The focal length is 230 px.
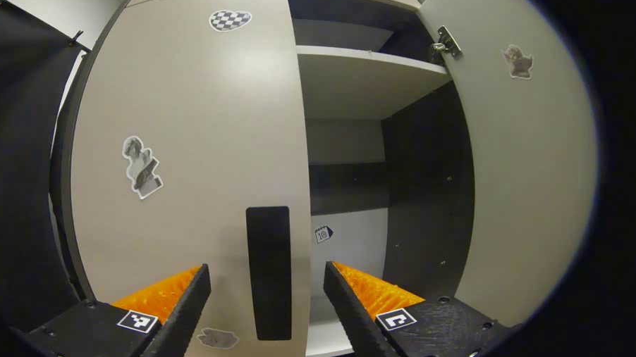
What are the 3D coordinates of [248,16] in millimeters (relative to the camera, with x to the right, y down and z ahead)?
(-68, -213, 187)

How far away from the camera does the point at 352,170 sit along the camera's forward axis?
1.646 ft

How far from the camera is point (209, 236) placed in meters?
0.168

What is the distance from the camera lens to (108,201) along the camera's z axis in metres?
0.142

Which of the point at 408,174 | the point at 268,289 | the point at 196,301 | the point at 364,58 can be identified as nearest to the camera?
the point at 196,301

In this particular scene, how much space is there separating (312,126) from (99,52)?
0.431 m

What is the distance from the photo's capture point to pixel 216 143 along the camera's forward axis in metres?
0.173

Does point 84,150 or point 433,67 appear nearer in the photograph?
point 84,150

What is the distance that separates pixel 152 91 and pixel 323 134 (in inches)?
14.59

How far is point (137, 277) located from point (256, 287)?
0.396 ft

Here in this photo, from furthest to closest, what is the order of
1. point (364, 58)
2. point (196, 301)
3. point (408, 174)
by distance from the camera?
1. point (408, 174)
2. point (364, 58)
3. point (196, 301)

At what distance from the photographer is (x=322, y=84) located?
0.313 metres

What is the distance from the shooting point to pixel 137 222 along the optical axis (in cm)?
15.0

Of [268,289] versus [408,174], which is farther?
[408,174]

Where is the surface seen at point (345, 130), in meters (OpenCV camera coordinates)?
(0.066, -0.122, 0.501)

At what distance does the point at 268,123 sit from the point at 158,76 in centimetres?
12.9

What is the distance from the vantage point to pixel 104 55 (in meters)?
0.135

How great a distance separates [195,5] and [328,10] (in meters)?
0.221

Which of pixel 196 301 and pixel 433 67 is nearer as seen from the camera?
pixel 196 301

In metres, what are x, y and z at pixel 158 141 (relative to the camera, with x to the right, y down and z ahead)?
(-0.138, -0.037, 0.158)

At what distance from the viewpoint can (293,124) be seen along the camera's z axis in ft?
0.629

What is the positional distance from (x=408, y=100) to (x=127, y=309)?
1.570ft

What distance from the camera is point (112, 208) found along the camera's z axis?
142 mm
